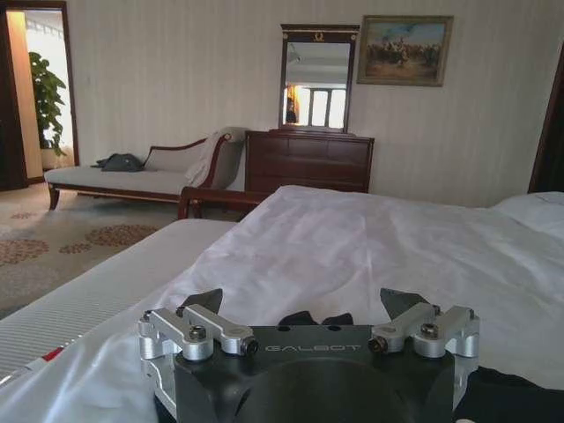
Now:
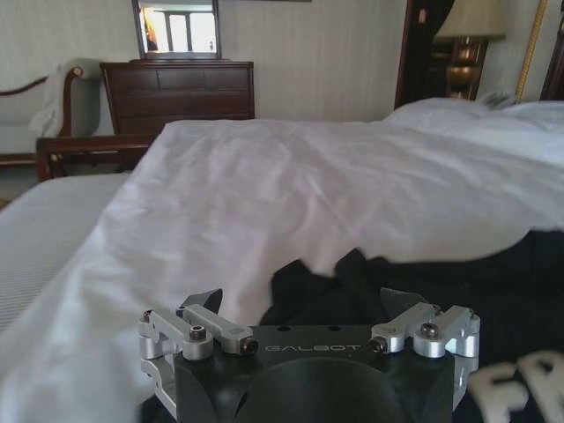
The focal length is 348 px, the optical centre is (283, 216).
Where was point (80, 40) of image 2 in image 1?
[236, 112]
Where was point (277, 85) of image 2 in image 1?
[397, 160]
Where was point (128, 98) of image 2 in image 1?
[261, 160]
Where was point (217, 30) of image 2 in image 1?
[347, 107]
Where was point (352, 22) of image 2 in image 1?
[484, 106]
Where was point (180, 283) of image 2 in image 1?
[224, 309]
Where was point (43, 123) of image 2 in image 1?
[194, 174]
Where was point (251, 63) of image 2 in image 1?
[372, 139]
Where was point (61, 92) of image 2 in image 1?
[212, 152]
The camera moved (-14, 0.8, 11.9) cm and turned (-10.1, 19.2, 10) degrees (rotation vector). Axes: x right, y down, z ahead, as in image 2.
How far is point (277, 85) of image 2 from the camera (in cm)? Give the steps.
Same point in image 1: (397, 160)
Lens distortion: small
Without the rotation = (397, 160) rotated by (10.1, -19.2, -10) degrees = (263, 89)
Disparity in x = 263 - 277 = -14 px
Pixels from centre = 263 - 283 = -20 px
Depth = (focal length × move right - pixels from centre × move ahead) / disparity = (348 × (-14) - (-20) × 11.9) / (-14) = (-4872 - (-238)) / (-14) = -4634 / (-14) = 331.0 cm
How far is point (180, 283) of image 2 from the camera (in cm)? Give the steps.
Same point in image 1: (224, 309)
Lens distortion: small
Without the rotation = (224, 309) rotated by (10.1, -19.2, -10) degrees = (111, 272)
Disparity in x = 111 - 180 = -69 px
Pixels from centre = 111 - 283 = -172 px
Depth = (focal length × move right - pixels from centre × move ahead) / disparity = (348 × (-14) - (-172) × 11.9) / (-69) = (-4872 - (-2046.8)) / (-69) = -2825.2 / (-69) = 40.9 cm
